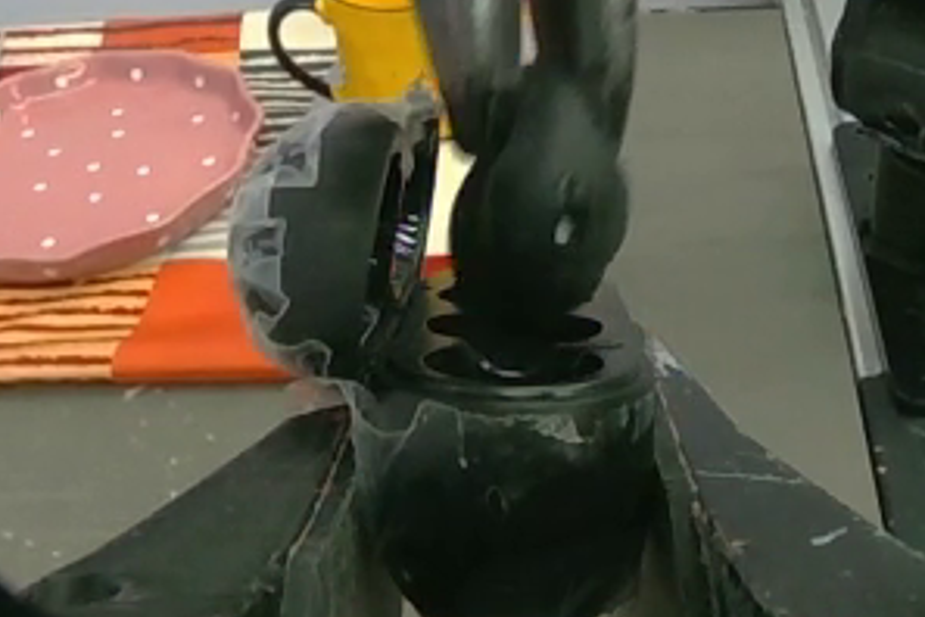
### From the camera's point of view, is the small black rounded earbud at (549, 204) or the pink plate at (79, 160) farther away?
the pink plate

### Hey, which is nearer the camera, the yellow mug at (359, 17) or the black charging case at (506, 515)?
the black charging case

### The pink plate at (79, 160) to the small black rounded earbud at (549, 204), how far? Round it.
61 centimetres

